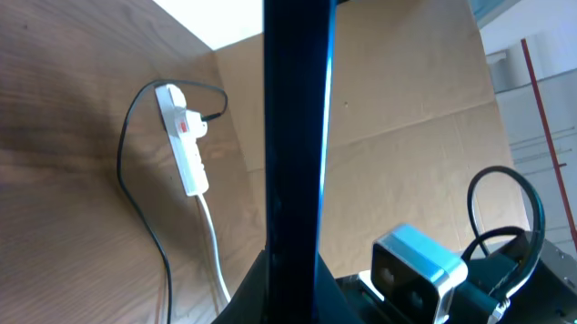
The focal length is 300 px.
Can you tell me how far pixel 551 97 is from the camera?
2.700 meters

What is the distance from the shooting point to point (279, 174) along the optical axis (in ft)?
0.178

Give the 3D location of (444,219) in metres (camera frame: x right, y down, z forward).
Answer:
(0.474, 0.175, 0.887)

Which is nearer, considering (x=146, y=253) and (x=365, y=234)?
(x=146, y=253)

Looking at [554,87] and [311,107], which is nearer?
[311,107]

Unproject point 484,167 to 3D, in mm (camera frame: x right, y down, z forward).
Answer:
(569, 14, 845)

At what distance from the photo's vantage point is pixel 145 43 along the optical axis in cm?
54.7

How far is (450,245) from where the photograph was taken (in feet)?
2.924

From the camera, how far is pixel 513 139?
2800 mm

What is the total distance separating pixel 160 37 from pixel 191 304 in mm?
521

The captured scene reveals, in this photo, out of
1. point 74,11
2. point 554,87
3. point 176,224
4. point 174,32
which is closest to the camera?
point 74,11

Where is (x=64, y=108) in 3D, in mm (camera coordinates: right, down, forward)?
(-250, -59, 329)

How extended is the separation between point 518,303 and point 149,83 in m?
0.567

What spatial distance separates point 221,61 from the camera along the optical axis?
38.34 inches

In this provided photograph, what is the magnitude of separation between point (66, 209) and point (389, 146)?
0.803 m

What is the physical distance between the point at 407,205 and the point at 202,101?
669 millimetres

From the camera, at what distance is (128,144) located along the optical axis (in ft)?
1.387

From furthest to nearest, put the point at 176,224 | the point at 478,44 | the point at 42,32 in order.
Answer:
the point at 478,44, the point at 176,224, the point at 42,32

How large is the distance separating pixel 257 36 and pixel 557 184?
3294 mm

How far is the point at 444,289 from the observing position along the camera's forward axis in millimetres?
131

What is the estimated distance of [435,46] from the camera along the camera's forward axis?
32.83 inches

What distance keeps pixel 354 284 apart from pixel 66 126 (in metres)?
0.339

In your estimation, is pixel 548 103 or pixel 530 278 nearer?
pixel 530 278
